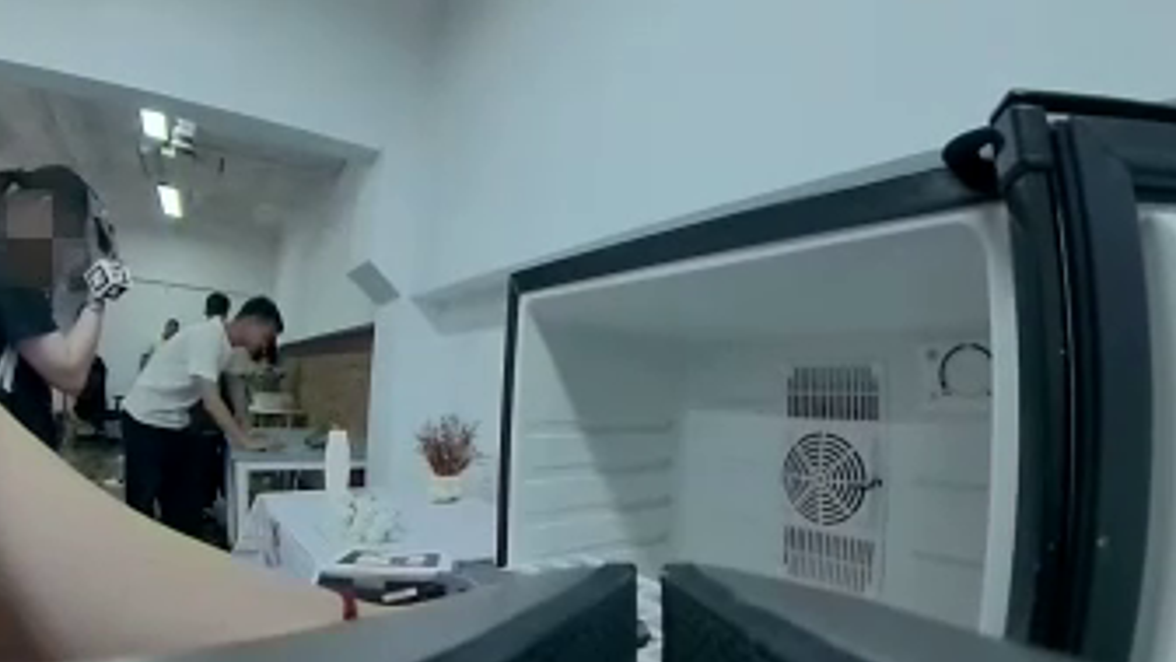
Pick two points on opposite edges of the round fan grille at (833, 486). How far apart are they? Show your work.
True size ≈ 8.1 cm
Endpoints: (792, 446), (857, 510)
Size in the image = √((857 − 792)² + (510 − 446)²) = 91 px
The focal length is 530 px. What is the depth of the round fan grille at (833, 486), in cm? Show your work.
Depth = focal length × true size ÷ size in the image = 530 × 8.1 ÷ 91 = 47.2 cm
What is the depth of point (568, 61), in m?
1.418
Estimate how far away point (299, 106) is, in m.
1.849
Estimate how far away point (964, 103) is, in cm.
66.6
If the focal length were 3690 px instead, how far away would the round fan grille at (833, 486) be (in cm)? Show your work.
Depth = focal length × true size ÷ size in the image = 3690 × 8.1 ÷ 91 = 328.5 cm
